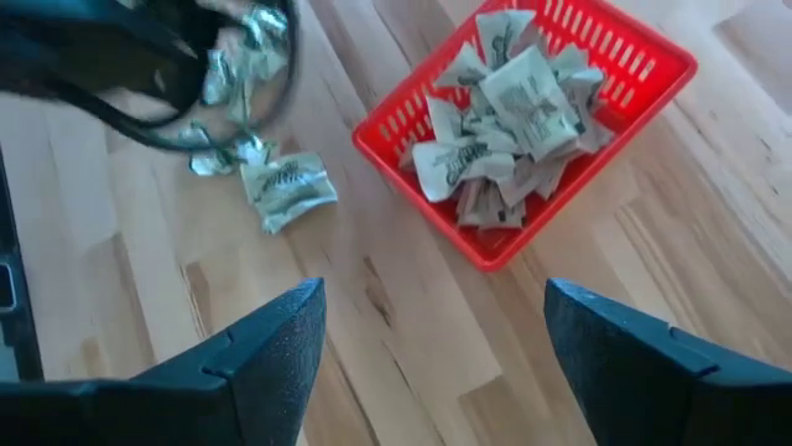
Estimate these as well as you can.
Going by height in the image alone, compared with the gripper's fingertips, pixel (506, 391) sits lower.
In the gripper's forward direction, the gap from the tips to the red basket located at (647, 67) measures 0.142 metres.
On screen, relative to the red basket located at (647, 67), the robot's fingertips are lower.
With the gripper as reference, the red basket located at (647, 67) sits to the right.
